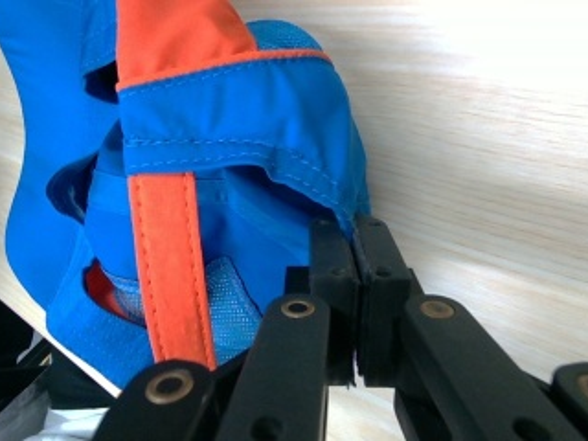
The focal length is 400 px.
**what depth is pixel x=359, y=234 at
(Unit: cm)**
9.4 centimeters

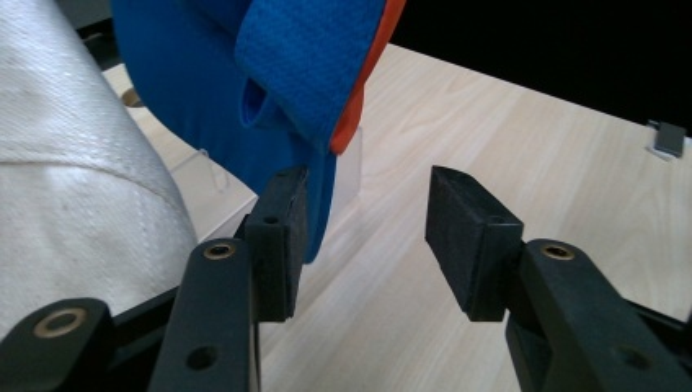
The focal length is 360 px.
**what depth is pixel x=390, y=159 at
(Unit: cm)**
30.7 centimeters

